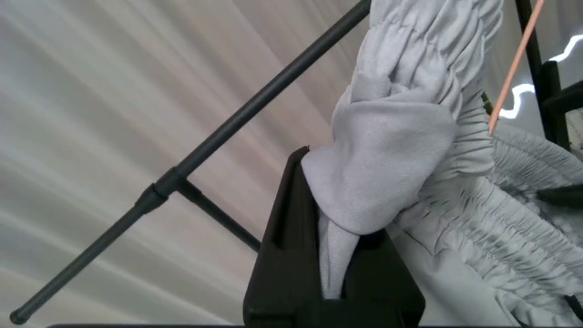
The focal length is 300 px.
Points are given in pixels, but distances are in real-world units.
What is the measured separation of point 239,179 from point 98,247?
29.03 inches

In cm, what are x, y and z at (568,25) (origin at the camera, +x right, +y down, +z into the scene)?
(145.2, -73.1, 151.8)

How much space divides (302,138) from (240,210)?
407 millimetres

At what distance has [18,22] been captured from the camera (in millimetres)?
789

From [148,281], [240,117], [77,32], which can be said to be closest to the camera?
[240,117]

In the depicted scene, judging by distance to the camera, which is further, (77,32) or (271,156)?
(271,156)

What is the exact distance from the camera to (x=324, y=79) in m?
1.157

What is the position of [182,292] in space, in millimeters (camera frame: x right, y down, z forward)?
(-481, 572, 1299)

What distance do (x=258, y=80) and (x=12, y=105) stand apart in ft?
2.438

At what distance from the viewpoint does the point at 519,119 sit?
4.890 feet

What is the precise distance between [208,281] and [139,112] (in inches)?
32.12

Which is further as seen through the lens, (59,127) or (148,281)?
(148,281)

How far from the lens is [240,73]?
103.8cm

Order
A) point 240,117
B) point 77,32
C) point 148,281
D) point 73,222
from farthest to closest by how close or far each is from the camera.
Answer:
point 148,281 → point 73,222 → point 77,32 → point 240,117

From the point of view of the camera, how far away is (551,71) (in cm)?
63.3

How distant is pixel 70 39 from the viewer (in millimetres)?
839

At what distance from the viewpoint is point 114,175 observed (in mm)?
1009

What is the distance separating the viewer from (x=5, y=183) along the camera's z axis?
0.909 metres

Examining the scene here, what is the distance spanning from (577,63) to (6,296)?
2765 millimetres

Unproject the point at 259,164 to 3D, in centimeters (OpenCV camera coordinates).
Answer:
(-12.8, -0.2, 120.8)

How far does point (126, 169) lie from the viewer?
1014mm

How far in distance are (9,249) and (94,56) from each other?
0.721 m

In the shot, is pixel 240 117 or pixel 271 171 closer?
pixel 240 117
